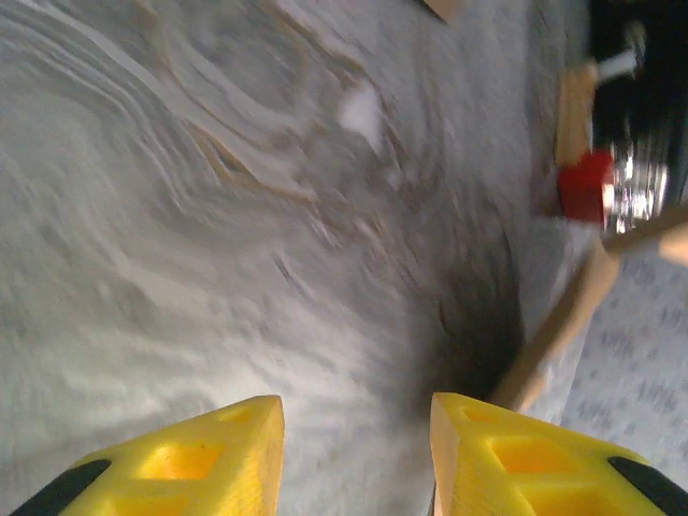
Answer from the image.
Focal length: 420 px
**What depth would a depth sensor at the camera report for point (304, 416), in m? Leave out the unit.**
0.146

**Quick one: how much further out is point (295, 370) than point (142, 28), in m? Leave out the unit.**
0.057

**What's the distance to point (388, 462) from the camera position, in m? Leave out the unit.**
0.205

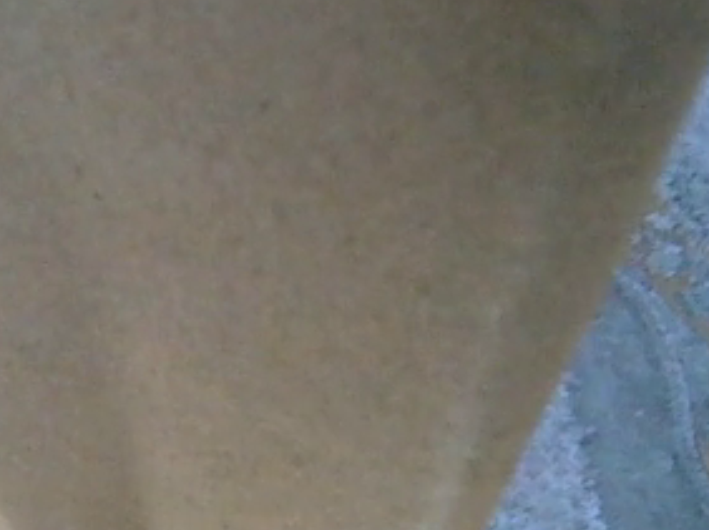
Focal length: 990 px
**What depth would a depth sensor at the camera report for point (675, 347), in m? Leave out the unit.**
0.160

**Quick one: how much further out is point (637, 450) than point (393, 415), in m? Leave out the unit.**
0.098

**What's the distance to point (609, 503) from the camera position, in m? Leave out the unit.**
0.152

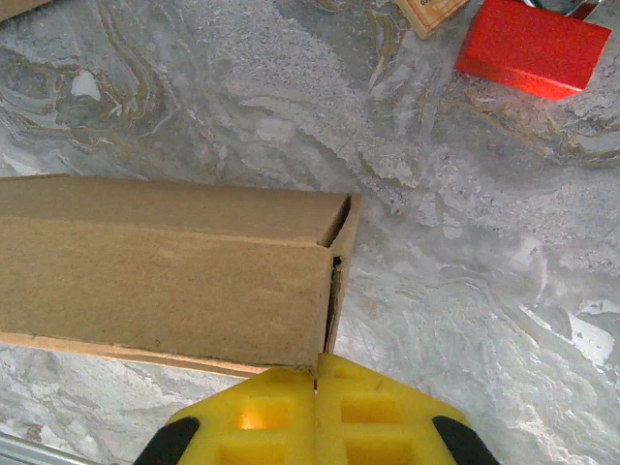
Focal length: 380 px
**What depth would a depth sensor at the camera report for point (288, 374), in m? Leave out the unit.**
0.081

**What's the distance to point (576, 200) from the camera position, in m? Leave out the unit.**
0.218

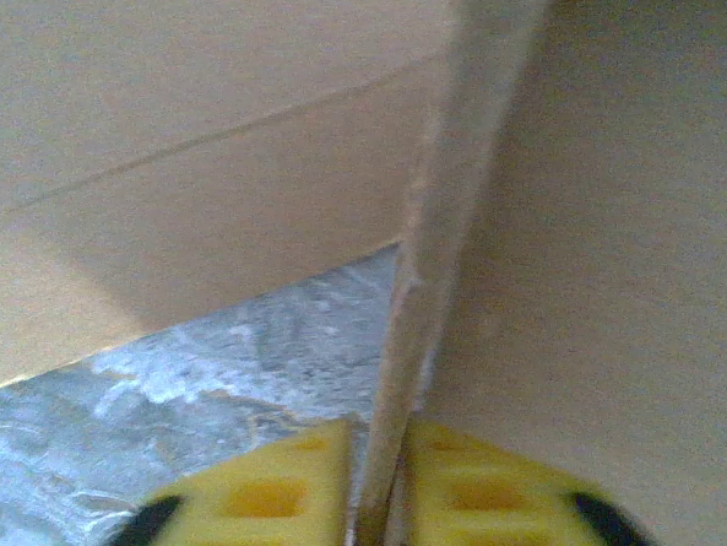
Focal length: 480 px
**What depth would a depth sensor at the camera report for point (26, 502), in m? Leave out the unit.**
0.128

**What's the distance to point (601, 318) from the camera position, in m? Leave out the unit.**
0.116

